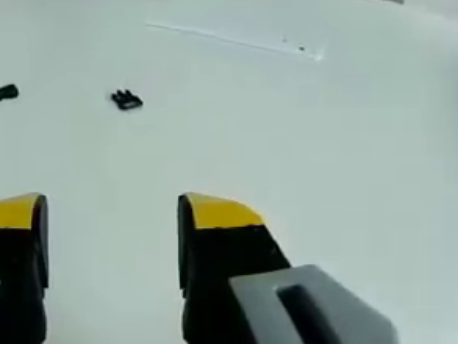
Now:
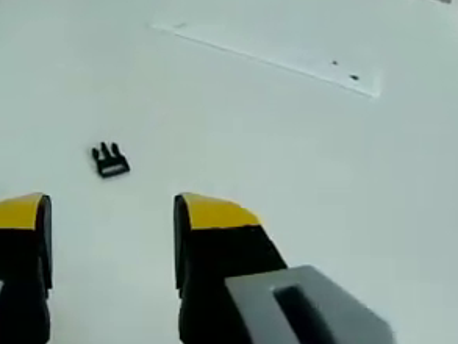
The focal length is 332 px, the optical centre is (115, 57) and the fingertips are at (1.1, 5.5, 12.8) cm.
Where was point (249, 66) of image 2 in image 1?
[219, 45]
